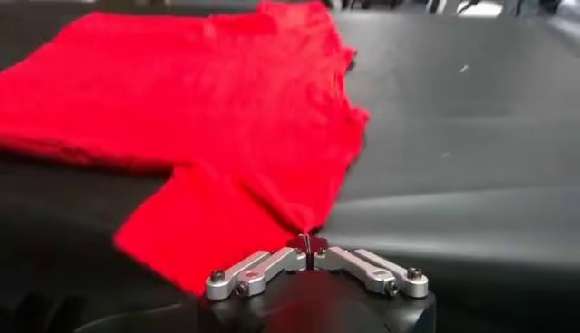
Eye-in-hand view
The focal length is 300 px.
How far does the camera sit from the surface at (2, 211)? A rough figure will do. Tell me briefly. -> About 25 centimetres from the camera.
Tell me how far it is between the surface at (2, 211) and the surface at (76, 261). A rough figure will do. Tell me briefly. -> Roughly 9 centimetres in a straight line.
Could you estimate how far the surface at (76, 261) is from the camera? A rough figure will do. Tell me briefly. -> 23 centimetres, roughly.
